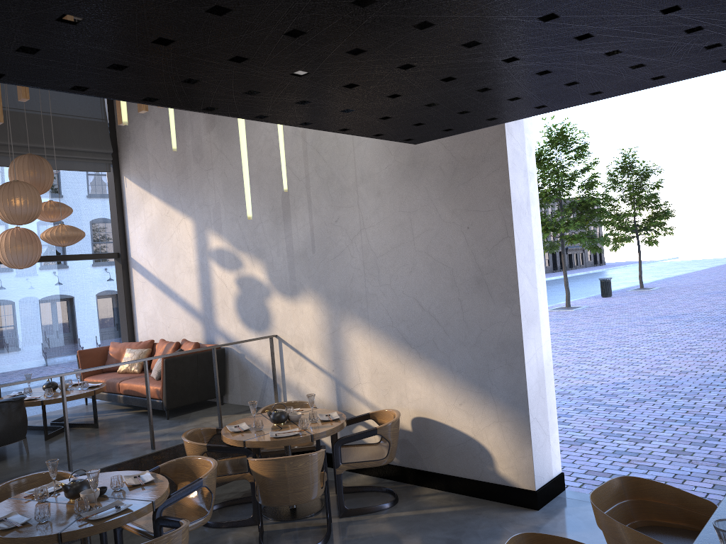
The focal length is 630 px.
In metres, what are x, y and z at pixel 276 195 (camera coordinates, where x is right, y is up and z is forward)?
(-0.94, 0.84, 6.89)

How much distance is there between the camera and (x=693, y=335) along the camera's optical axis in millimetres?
13739

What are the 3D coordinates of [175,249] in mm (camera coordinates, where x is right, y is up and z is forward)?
(-2468, 294, 8276)

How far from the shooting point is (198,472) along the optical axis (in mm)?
4693

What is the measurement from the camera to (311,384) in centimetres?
672

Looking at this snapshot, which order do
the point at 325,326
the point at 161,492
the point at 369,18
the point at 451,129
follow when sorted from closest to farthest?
1. the point at 369,18
2. the point at 451,129
3. the point at 161,492
4. the point at 325,326

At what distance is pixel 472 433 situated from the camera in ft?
17.8

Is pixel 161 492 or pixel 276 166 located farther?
pixel 276 166

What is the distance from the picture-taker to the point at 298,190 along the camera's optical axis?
6667mm

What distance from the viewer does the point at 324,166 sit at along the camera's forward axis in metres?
6.39

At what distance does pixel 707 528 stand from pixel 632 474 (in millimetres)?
4053

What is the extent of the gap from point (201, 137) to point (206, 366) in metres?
2.79

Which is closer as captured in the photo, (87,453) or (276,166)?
(87,453)

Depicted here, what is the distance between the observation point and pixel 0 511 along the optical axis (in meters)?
3.89

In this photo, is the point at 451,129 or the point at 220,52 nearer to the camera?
the point at 220,52

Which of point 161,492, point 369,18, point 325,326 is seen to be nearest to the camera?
point 369,18

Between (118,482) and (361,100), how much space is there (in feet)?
12.9

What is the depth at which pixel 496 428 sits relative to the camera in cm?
527

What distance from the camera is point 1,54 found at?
0.59 m

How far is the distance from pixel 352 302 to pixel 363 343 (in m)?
0.43

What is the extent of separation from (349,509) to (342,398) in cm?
136

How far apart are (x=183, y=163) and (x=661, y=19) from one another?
25.9 feet

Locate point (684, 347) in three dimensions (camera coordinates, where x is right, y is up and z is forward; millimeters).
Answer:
(6299, -1479, 12318)
